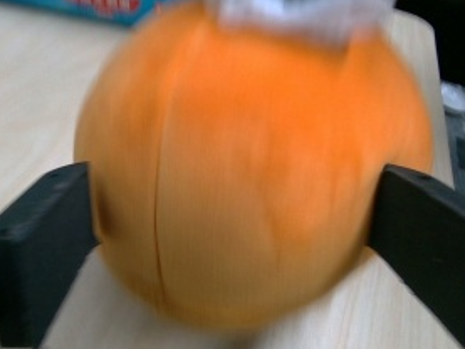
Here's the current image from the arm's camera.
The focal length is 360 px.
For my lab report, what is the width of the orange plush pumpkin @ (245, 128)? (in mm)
My estimate is 77 mm.
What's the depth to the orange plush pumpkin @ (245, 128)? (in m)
0.073 m.
